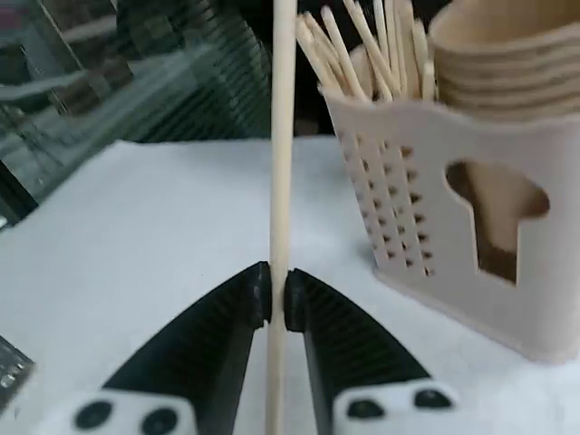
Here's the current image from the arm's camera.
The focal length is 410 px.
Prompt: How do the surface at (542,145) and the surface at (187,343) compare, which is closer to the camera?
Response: The surface at (187,343)

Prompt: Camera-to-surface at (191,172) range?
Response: 22.0 in

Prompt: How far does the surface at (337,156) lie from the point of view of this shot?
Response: 18.7 in

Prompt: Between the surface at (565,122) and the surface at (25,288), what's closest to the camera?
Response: The surface at (565,122)

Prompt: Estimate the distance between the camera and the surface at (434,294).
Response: 11.3 in

